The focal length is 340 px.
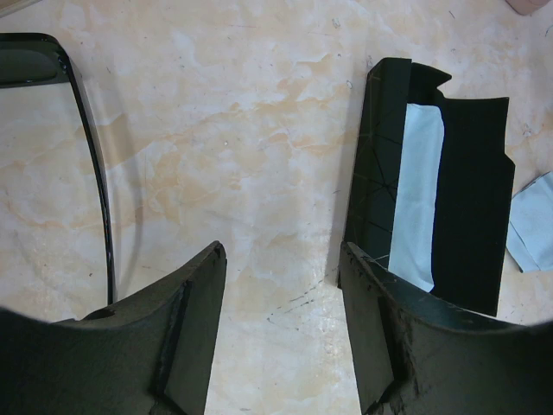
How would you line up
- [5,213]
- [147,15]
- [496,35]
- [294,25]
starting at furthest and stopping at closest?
[496,35]
[294,25]
[147,15]
[5,213]

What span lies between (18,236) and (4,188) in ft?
0.09

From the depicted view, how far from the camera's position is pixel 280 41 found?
23.7 centimetres

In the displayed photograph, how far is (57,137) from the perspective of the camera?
0.20 metres

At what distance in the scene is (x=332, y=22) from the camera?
248 mm

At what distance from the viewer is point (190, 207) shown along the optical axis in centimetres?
21.5

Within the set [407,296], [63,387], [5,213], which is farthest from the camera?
[5,213]

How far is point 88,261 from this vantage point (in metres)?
0.20

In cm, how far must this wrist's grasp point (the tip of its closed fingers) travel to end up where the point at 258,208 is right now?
8.1

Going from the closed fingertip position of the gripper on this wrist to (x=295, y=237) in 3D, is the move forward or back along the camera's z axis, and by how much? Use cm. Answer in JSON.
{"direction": "forward", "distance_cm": 8.2}

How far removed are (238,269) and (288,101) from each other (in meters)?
0.12

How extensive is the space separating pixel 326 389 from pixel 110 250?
0.547 ft

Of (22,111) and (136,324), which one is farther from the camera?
(22,111)

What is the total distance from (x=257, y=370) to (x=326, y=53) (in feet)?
0.74

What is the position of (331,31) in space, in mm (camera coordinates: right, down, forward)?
(37, -130, 247)

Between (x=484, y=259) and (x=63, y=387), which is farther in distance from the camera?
(x=484, y=259)

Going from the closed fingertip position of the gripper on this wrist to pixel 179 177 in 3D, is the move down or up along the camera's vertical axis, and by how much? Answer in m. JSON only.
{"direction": "up", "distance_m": 0.038}

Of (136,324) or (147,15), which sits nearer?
(136,324)

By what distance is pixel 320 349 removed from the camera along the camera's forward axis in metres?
0.23

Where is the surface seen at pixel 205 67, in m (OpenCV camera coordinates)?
(-0.050, -0.093, 0.223)

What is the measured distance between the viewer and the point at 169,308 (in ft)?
0.26

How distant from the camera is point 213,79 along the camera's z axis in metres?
0.22

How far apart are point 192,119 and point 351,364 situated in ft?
0.65

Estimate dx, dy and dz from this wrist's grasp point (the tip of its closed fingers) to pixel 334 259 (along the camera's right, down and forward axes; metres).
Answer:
(0.037, 0.017, 0.088)

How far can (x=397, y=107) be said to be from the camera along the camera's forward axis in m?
0.22

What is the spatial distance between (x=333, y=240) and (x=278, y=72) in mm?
124

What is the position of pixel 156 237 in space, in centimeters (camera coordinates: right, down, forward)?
(-7.7, 1.8, 20.9)
